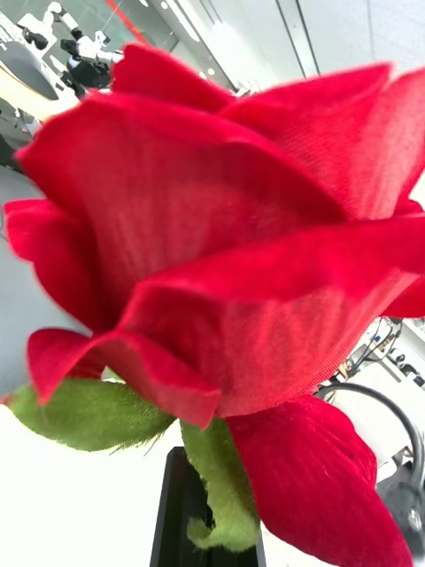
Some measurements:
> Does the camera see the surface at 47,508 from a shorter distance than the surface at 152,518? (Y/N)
Y
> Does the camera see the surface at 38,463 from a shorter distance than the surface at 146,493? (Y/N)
Y
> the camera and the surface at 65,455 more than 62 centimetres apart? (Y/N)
N
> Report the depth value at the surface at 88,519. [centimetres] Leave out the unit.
44
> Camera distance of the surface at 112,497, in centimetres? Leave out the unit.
49
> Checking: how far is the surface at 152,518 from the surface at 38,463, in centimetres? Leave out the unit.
19
